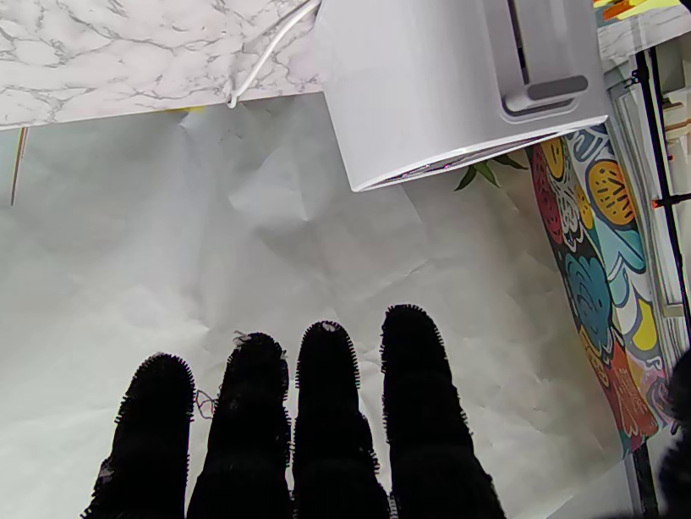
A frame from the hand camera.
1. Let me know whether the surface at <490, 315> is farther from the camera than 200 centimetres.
No
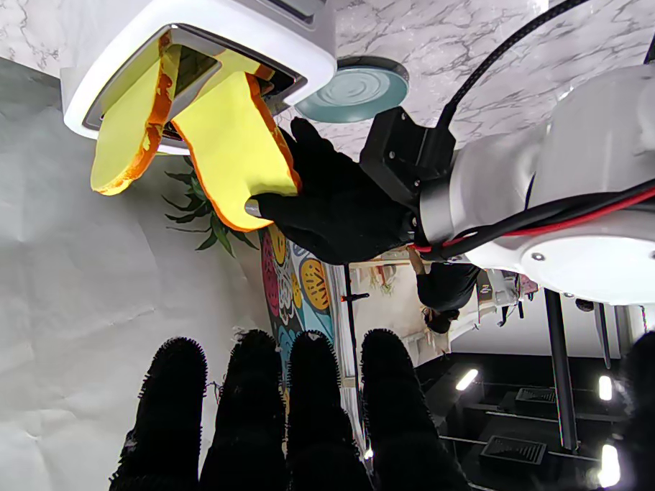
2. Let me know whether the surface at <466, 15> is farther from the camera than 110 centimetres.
No
